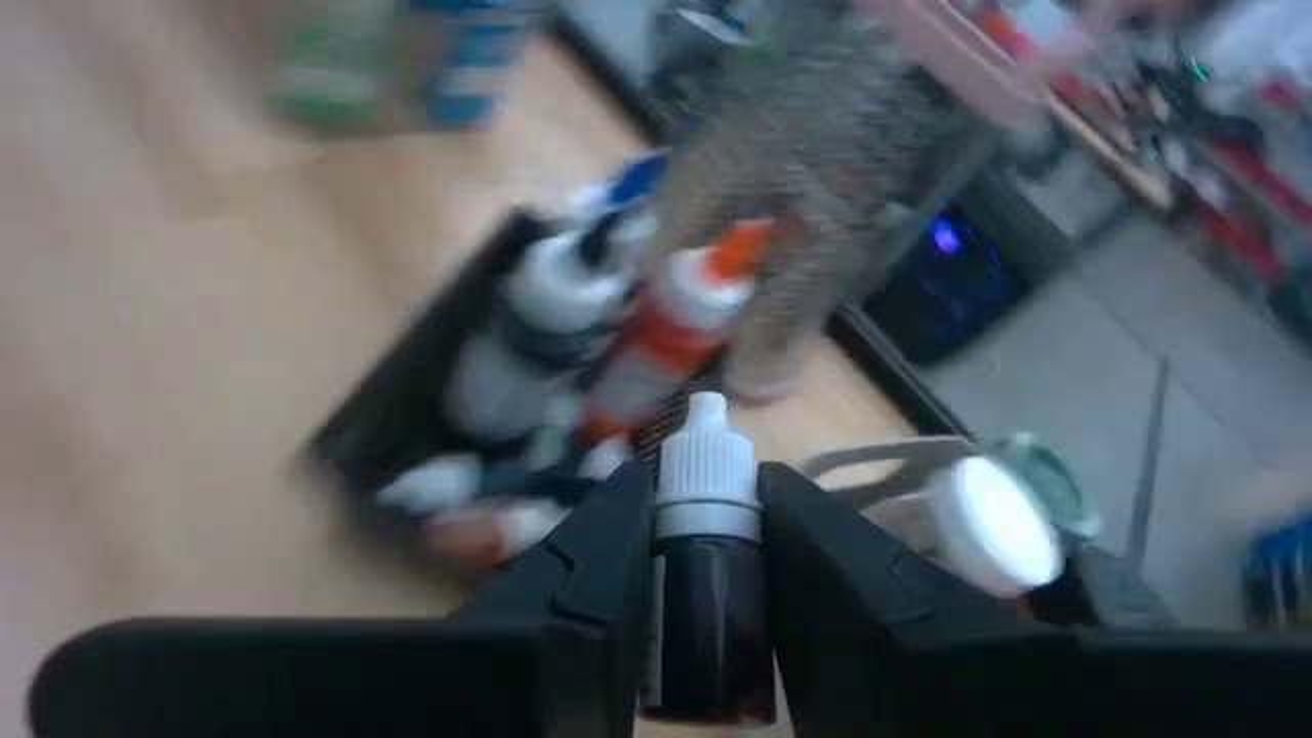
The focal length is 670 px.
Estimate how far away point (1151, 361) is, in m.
3.775
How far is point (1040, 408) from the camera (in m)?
2.687
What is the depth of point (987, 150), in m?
0.297
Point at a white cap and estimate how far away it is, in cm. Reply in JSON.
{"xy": [999, 546], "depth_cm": 20.7}
